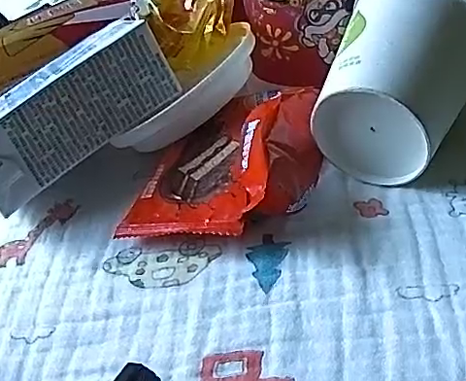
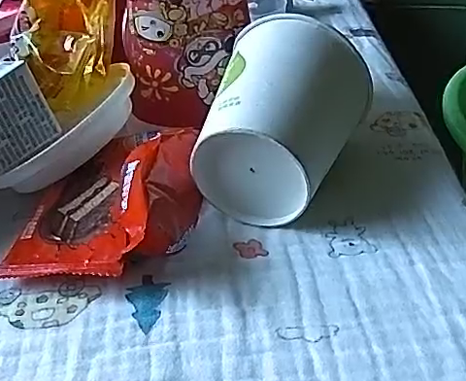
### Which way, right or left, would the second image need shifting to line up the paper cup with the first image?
right

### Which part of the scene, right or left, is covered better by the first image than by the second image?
left

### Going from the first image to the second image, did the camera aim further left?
no

